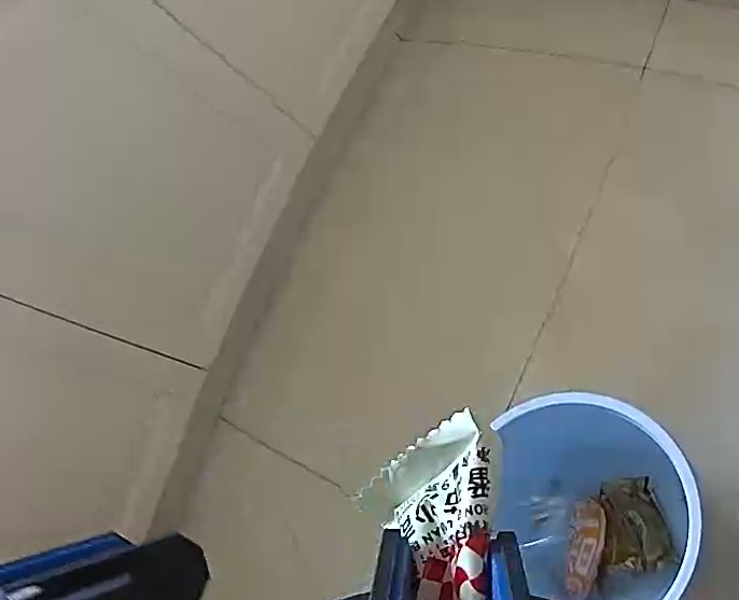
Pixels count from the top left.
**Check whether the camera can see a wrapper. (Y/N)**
Y

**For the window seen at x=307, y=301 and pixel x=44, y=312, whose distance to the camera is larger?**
No window in view, so I can't say.

